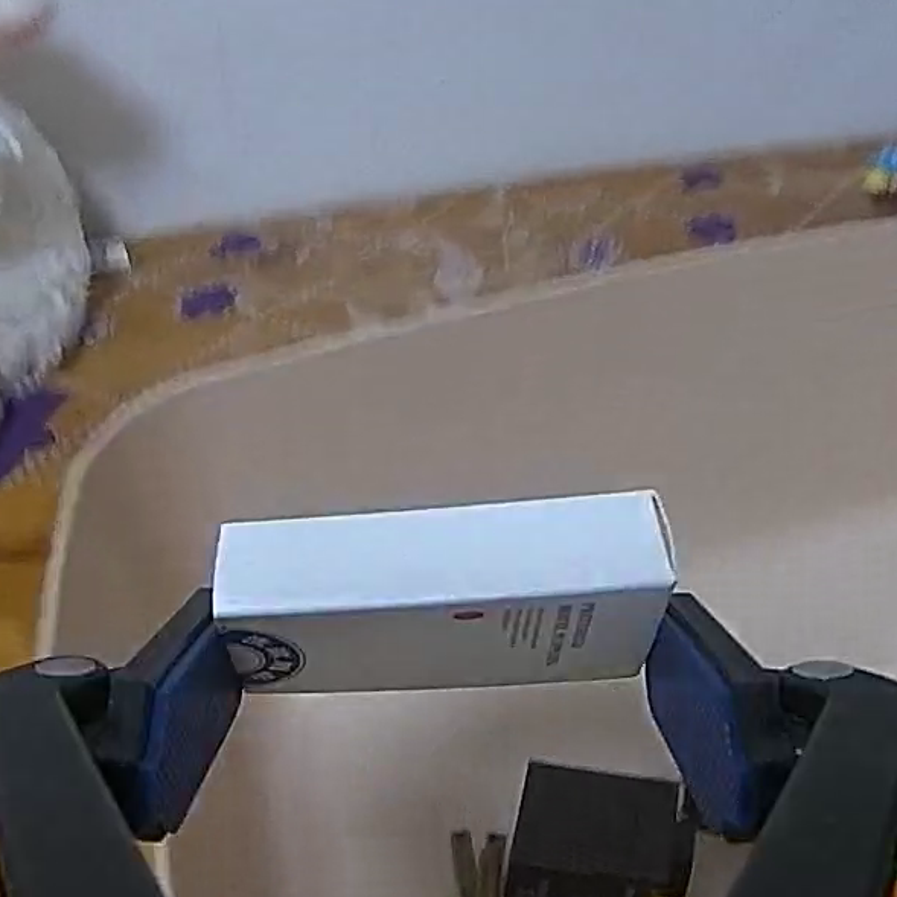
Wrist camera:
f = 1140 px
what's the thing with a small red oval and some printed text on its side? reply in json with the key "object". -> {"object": "box"}
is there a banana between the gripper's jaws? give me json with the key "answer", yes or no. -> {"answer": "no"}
real length of the long white box at (x=437, y=606)? (in millimetres) A rough figure will do. -> approx. 56 millimetres
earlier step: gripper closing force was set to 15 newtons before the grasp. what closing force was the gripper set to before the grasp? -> it was set to 15 newtons.
Estimate the camera's range to the item at (x=768, y=355). (in millimetres) A rough figure will do. -> approx. 325 millimetres
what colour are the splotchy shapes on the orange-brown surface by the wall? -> they're purple.
